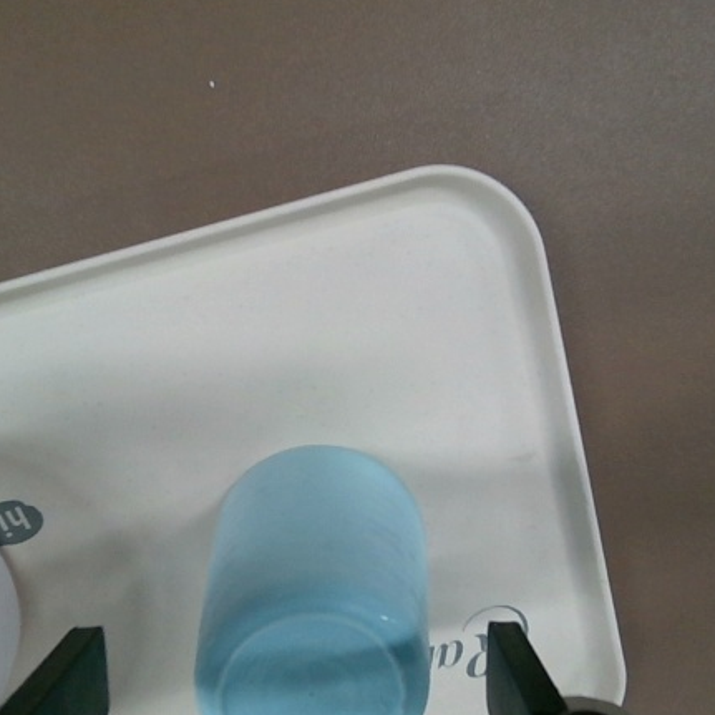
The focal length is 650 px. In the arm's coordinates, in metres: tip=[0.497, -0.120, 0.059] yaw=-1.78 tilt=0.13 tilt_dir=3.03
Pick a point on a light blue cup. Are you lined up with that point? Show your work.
Light blue cup: pixel (311, 661)
Where the gripper would land: (299, 636)
Offset right in the picture: about 0.004 m
Offset up in the picture: about 0.010 m, after correcting for the viewing angle (in raw pixels, the point is below the landing spot)
Picture right, in the arm's axes = (cos(yaw), sin(yaw)) = (cos(-1.78), sin(-1.78)) = (-0.208, -0.978)
Picture up, in the arm's axes = (-sin(yaw), cos(yaw)) = (0.978, -0.208)
Move = offset right * picture right + offset up * picture up = 0.004 * (-0.208, -0.978) + 0.010 * (0.978, -0.208) = (0.009, -0.006) m
New position = tip + move = (0.497, -0.120) + (0.009, -0.006) = (0.506, -0.126) m
Length of the move = sqrt(0.009^2 + (-0.006)^2) = 0.011 m
Lined up (within 0.02 m)? 0.011 < 0.02, so yes
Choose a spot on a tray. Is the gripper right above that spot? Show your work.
Tray: pixel (87, 403)
Where the gripper would land: (299, 636)
Offset right in the picture: about -0.074 m
Offset up in the picture: about 0.047 m
Picture right, in the arm's axes = (cos(yaw), sin(yaw)) = (cos(-1.78), sin(-1.78)) = (-0.208, -0.978)
Picture up, in the arm's axes = (-sin(yaw), cos(yaw)) = (0.978, -0.208)
Move = offset right * picture right + offset up * picture up = -0.074 * (-0.208, -0.978) + 0.047 * (0.978, -0.208) = (0.061, 0.063) m
New position = tip + move = (0.497, -0.120) + (0.061, 0.063) = (0.558, -0.057) m
Length of the move = sqrt(0.061^2 + 0.063^2) = 0.088 m
Lined up (within 0.02 m)? 0.088 >= 0.02, so no
